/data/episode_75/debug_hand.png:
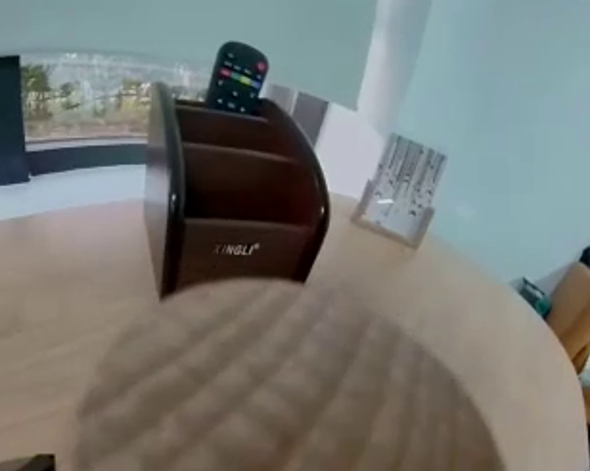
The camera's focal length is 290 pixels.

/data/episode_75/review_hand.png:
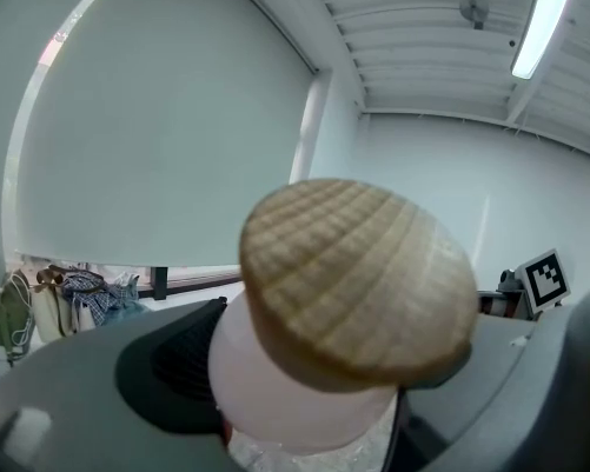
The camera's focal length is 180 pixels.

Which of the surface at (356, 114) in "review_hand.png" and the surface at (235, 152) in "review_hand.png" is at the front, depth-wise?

the surface at (235, 152) in "review_hand.png"

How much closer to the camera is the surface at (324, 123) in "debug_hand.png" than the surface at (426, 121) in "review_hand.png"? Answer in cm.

63.0 cm

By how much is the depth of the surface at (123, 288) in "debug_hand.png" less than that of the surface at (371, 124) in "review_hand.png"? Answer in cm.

191.8 cm

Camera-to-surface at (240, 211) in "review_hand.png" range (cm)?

122.7 cm

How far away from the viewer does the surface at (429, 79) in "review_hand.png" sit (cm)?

122.6 cm

